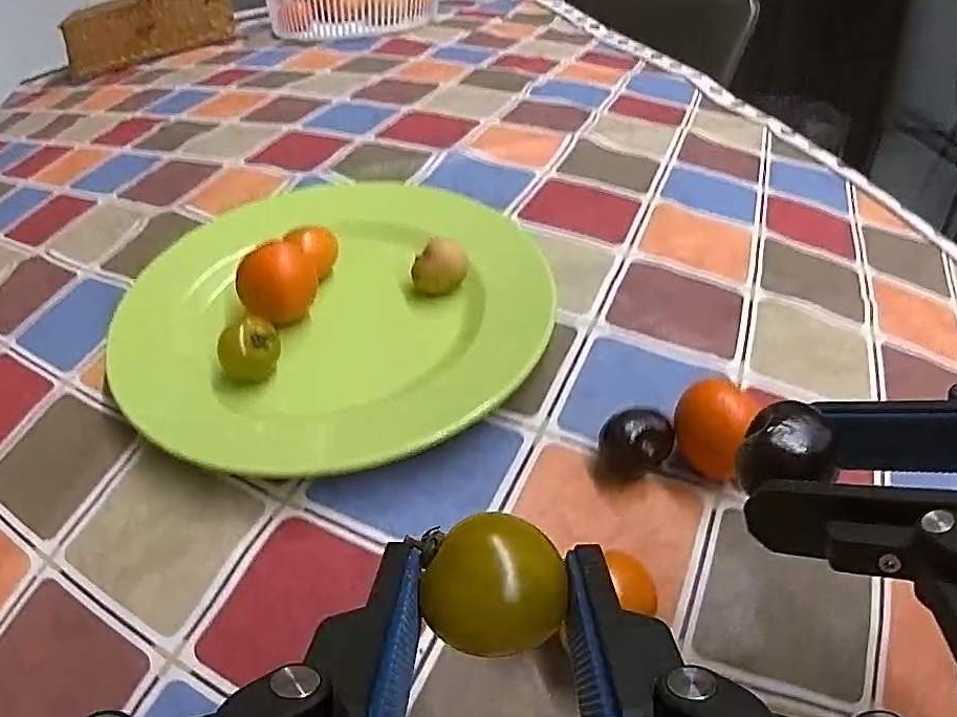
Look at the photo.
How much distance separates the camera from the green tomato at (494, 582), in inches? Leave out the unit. 4.3
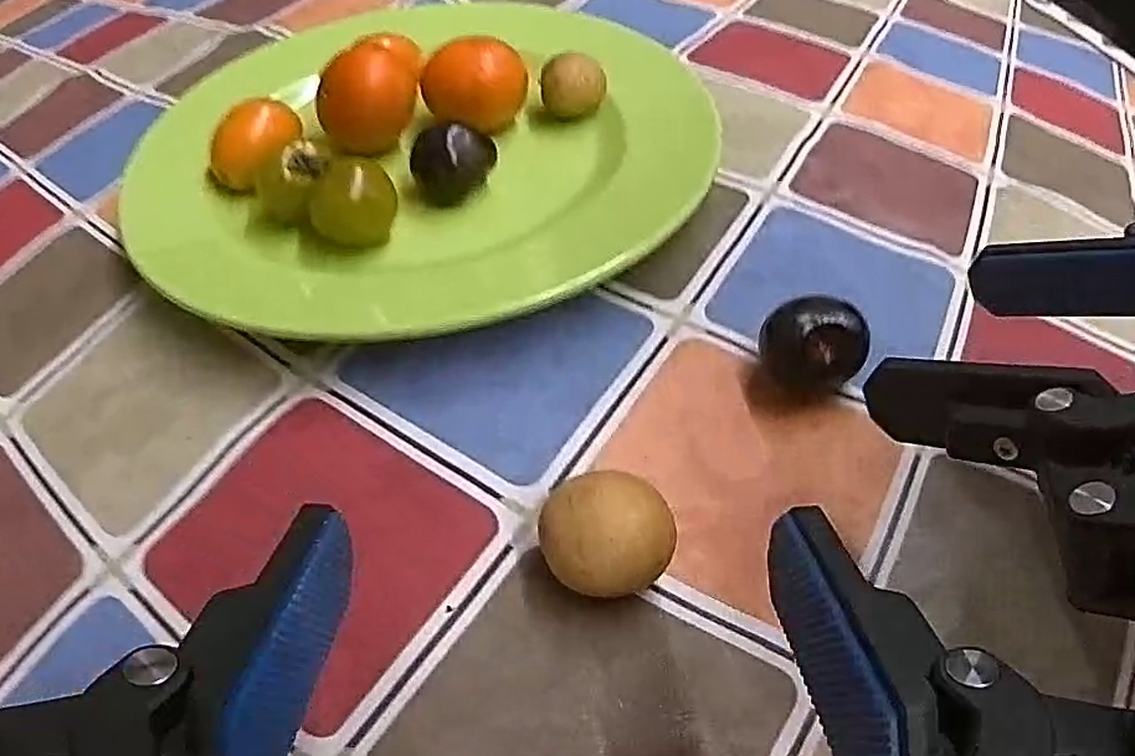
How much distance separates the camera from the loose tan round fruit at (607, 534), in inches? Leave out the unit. 5.8
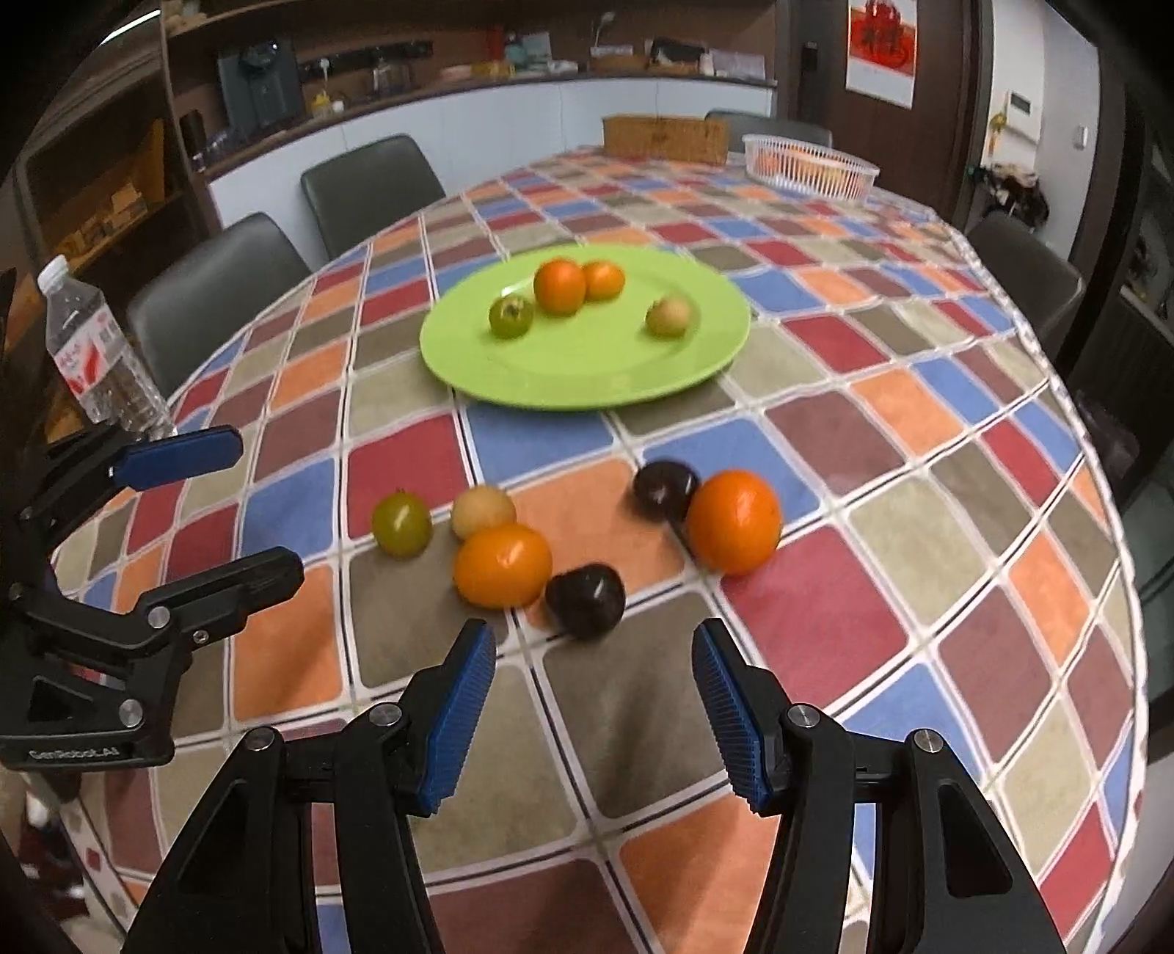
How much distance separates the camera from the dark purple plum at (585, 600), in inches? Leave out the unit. 6.1
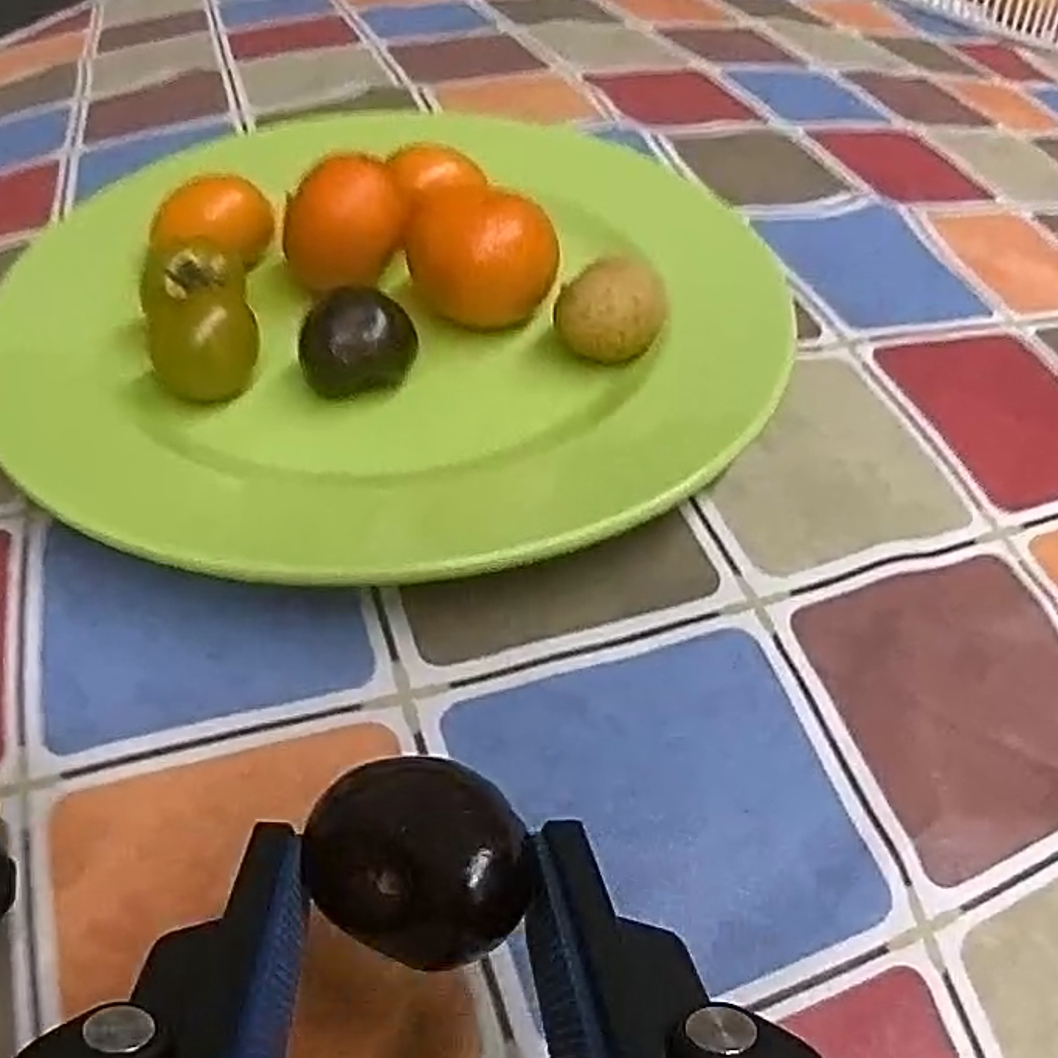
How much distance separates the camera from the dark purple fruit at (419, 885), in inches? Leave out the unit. 4.2
